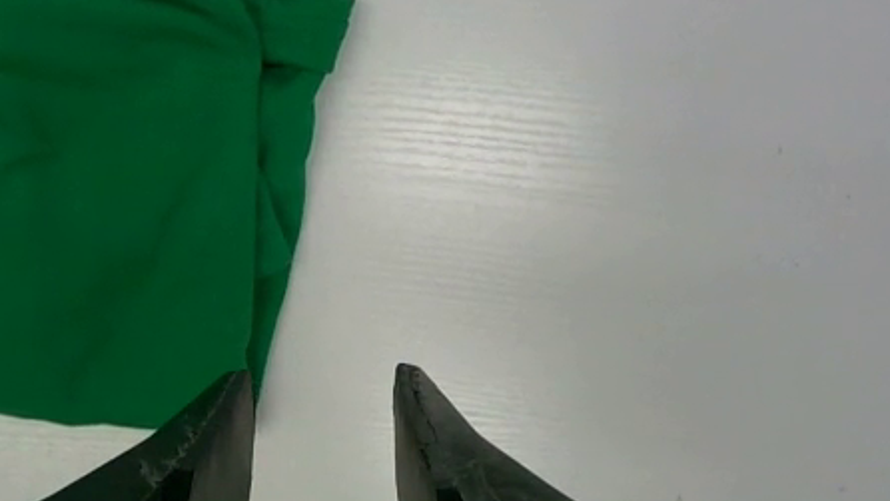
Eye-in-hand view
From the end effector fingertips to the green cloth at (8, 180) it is 21.6 centimetres.
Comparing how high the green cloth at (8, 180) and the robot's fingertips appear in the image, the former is higher.
